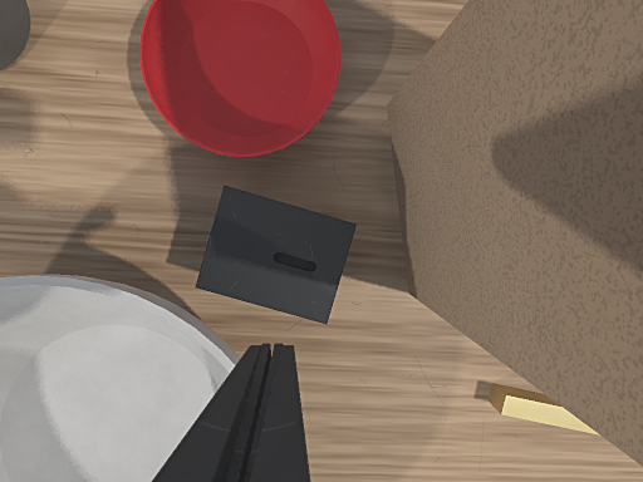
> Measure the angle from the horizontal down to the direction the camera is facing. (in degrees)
86 deg
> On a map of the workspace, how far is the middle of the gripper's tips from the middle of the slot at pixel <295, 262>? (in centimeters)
0.6cm
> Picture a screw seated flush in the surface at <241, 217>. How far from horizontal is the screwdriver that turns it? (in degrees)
90 deg
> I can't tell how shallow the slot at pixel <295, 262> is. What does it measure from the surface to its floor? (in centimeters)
0.7cm
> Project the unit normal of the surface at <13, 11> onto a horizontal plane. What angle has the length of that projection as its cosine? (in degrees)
0 deg
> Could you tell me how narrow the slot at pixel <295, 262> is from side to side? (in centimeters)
0.6cm
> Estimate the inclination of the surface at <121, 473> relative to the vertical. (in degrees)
90 deg
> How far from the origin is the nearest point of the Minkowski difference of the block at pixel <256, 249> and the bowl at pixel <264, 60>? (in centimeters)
1.8cm
